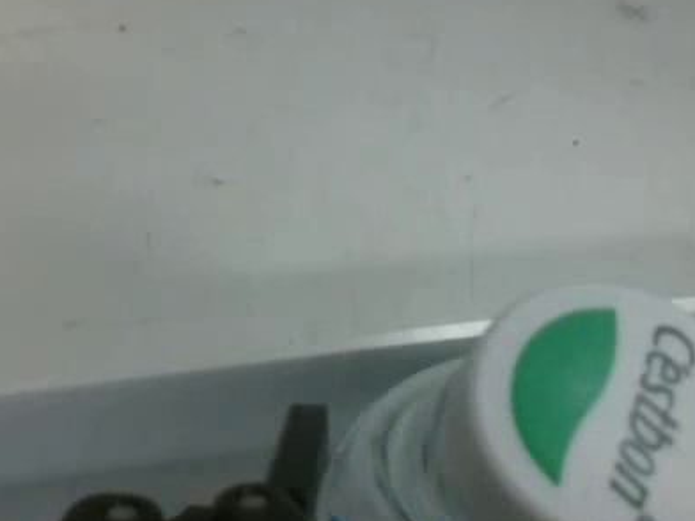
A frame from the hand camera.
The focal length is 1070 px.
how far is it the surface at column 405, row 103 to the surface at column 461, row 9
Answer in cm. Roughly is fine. 4
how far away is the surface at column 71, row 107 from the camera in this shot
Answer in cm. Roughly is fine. 34
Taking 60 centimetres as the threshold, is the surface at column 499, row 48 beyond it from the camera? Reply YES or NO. NO
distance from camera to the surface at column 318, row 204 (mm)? 338
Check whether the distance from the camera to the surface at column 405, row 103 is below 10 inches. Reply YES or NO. NO
